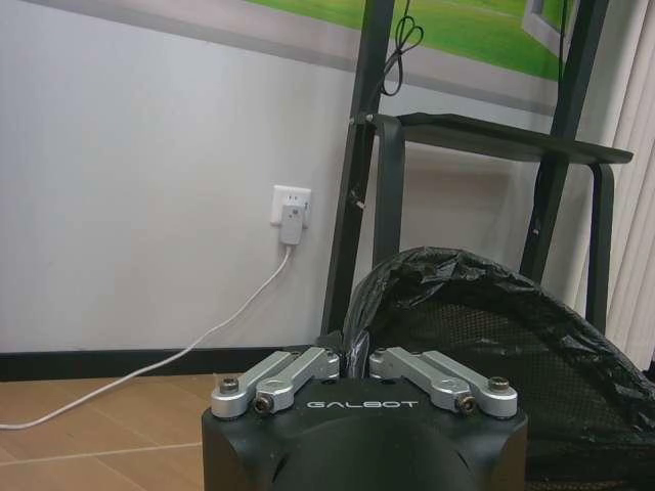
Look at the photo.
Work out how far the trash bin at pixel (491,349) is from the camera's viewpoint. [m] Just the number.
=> 0.293
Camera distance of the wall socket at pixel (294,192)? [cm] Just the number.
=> 86.9
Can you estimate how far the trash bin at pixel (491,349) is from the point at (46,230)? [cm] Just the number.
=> 79.4
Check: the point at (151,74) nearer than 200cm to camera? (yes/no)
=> Yes.
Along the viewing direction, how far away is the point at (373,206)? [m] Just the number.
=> 0.932
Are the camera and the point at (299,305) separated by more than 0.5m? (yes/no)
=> Yes.
